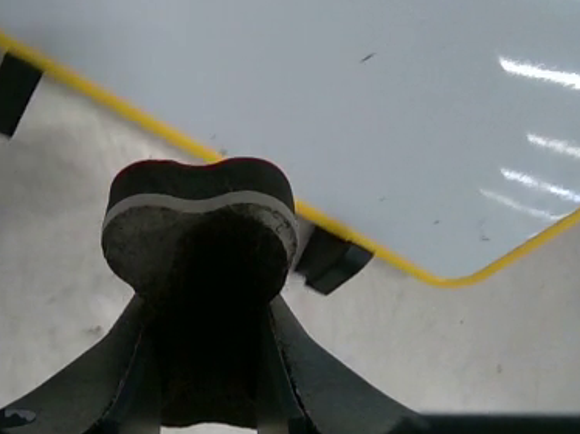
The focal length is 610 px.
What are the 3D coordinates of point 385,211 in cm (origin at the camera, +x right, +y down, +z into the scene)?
(3.8, -0.2, 25.7)

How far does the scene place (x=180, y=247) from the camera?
113 mm

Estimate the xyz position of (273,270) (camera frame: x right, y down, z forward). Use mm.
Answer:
(-3, 10, 117)

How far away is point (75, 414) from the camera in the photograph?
0.07 m

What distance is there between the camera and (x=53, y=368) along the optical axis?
0.24 m

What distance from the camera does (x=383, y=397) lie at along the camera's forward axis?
3.32 inches

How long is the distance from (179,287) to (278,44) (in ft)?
0.37

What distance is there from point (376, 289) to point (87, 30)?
0.599ft

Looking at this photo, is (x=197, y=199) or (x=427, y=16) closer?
(x=197, y=199)

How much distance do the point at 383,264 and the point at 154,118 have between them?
0.462 feet

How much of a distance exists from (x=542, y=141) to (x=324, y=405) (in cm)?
18.9

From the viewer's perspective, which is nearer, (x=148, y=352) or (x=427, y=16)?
(x=148, y=352)

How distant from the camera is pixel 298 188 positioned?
24.6cm

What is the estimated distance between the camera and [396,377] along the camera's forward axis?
1.047ft

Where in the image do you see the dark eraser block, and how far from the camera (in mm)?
(197, 222), 111 mm

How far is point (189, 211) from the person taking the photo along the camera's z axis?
0.11 m

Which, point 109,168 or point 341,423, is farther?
point 109,168

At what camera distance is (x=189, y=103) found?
0.21 metres
